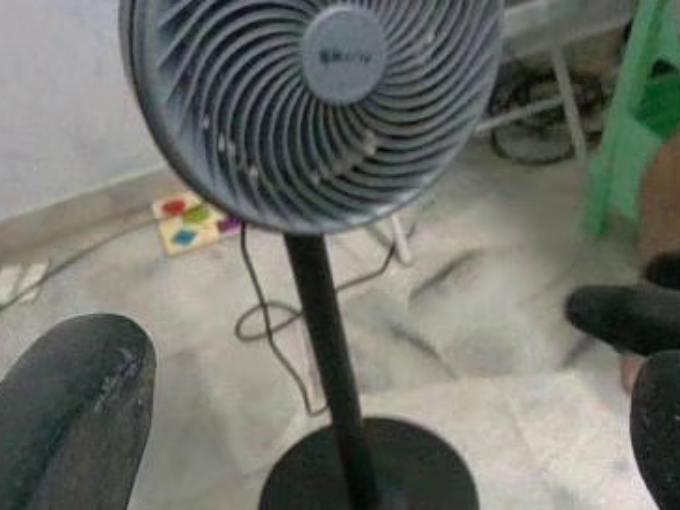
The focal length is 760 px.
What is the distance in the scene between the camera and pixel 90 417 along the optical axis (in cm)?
7.5

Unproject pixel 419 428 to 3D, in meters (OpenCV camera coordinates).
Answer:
(0.110, 0.243, 1.044)

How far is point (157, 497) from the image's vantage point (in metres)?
1.039

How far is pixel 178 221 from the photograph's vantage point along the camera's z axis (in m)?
1.535

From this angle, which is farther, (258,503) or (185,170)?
(258,503)

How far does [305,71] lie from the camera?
49.9 cm

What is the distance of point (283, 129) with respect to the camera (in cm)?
51.2

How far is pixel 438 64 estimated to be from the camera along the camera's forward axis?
0.544 metres

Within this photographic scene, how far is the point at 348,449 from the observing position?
884mm

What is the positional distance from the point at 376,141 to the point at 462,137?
0.070 m

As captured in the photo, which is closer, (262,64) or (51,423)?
(51,423)

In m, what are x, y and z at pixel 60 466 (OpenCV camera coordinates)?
(-0.025, 0.019, 0.067)

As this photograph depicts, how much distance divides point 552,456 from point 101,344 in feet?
3.292

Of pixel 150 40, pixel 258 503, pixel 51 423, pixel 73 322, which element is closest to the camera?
pixel 51 423

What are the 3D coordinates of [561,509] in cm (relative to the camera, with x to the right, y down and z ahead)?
(28.2, 32.4, 94.5)

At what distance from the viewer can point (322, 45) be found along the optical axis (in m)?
0.496

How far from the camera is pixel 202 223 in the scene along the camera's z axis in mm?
1518

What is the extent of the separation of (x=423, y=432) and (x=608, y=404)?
0.265 metres

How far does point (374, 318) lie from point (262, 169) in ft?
2.481

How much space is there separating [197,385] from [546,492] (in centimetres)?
55.3

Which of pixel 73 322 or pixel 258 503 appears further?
pixel 258 503

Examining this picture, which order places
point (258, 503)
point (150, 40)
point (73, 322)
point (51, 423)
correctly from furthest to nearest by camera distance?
1. point (258, 503)
2. point (150, 40)
3. point (73, 322)
4. point (51, 423)

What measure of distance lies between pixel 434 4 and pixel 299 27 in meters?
0.100
